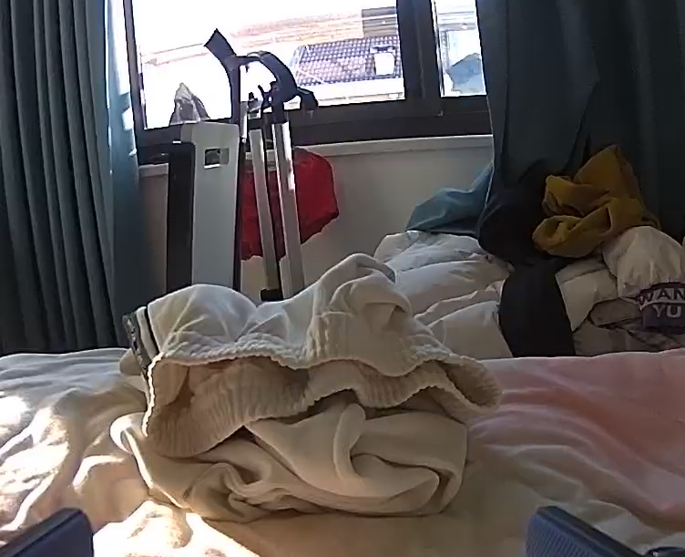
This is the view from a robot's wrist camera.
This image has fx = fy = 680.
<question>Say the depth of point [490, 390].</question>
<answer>50.2 cm, roughly.</answer>
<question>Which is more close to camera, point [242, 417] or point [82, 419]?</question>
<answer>I'd say point [242, 417].</answer>
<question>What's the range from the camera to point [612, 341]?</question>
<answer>107.5 cm or so.</answer>
